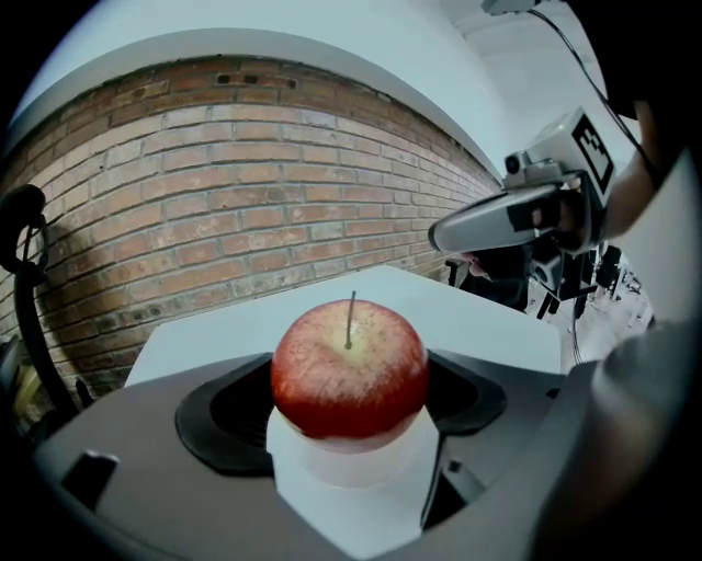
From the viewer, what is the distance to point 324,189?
45.2cm

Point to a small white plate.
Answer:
(352,478)

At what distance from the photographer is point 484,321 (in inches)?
11.48

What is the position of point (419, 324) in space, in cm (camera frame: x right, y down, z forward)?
(13.8, 9.4, 31.1)

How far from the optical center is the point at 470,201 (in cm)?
105.8

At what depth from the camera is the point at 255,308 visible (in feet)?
1.259

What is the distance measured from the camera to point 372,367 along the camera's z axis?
7.2 cm

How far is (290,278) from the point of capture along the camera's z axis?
47.2cm

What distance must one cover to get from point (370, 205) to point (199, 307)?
0.615 meters

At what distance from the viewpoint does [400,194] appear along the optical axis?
2.059 feet

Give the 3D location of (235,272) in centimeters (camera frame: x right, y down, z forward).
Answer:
(-30.0, -1.6, 38.0)

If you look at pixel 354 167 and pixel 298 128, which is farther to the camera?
pixel 354 167

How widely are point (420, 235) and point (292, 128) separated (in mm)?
689

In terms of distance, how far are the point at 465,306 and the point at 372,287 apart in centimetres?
25.4

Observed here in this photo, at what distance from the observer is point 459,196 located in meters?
0.935

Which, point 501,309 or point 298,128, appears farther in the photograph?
point 298,128

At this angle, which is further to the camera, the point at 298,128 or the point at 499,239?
the point at 298,128

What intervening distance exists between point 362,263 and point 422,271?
0.439 metres
